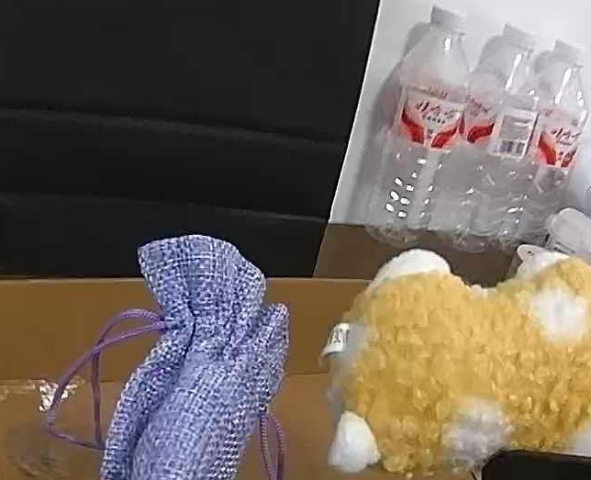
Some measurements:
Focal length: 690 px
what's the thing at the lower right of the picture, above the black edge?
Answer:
it's a fluffy yellow and white plush toy.
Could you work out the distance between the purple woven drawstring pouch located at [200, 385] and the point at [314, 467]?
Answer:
around 24.7 centimeters
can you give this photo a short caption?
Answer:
a purple drawstring pouch and a fuzzy yellow plush toy with clear plastic bottles behind them.
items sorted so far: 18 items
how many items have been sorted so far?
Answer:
18 items
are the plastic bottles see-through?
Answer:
yes, they're clear
